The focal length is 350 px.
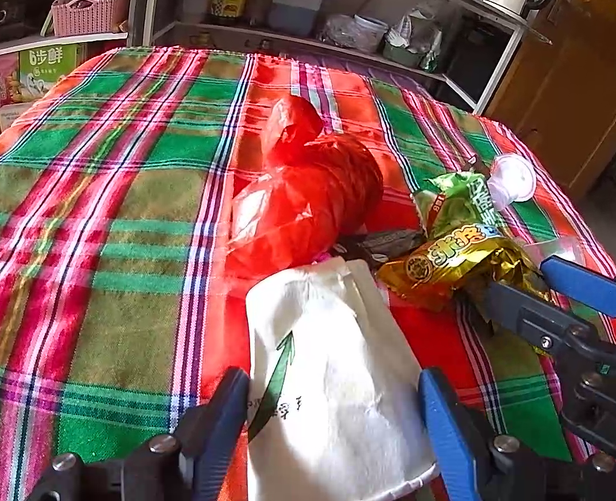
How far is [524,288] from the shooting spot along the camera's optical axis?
12.6cm

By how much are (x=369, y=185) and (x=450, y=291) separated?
61 millimetres

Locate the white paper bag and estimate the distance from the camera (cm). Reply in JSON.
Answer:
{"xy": [332, 381], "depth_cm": 9.9}

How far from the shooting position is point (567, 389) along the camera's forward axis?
0.273ft

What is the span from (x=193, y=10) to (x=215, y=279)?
44.97 inches

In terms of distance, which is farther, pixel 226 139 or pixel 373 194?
pixel 226 139

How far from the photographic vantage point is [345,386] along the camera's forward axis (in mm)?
98

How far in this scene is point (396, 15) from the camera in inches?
43.36

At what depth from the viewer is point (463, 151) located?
1.096ft

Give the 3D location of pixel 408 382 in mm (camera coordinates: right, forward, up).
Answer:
(32, 105, -42)

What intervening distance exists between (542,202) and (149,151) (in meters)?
0.36

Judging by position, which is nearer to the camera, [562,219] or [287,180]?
[287,180]

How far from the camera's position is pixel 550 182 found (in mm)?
363

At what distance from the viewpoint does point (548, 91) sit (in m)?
0.99

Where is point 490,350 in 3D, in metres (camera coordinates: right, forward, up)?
(0.094, 0.160, -0.050)

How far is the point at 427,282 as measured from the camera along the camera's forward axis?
152 millimetres

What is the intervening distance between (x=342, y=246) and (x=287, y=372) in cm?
8.1

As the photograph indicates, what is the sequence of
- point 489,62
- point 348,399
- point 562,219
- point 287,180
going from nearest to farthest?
point 348,399 → point 287,180 → point 562,219 → point 489,62

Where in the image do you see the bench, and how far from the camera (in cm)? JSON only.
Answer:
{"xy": [68, 243], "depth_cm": 14.2}
